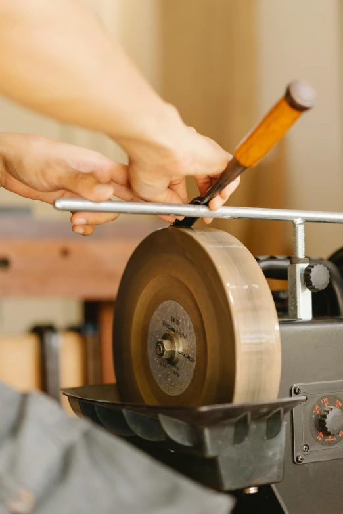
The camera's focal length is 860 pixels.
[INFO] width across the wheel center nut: 0.027m
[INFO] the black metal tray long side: 0.241m
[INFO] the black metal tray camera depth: 0.884m
